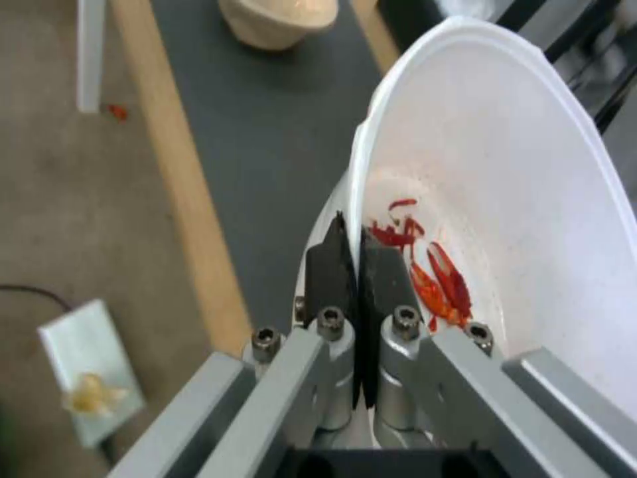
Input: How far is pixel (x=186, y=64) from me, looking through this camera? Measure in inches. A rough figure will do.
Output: 15
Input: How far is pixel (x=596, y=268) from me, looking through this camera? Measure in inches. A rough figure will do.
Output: 8
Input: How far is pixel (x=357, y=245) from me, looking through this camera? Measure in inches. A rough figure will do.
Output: 5
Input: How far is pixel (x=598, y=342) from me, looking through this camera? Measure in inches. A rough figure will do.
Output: 8
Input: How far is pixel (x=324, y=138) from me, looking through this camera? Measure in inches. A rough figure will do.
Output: 17
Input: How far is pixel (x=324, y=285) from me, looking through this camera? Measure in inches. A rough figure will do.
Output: 4
